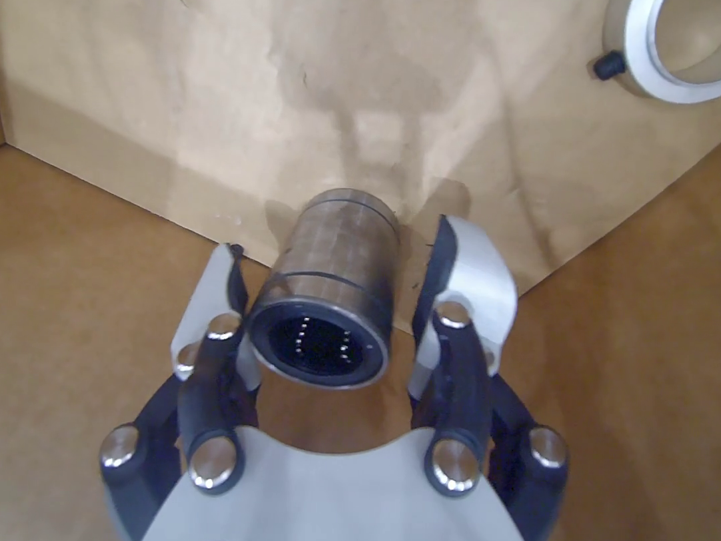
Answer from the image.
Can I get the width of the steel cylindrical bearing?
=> around 4.4 cm
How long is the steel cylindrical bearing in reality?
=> around 8.1 cm
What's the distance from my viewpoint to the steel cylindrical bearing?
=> around 9.7 cm
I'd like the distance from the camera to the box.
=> around 11.8 cm
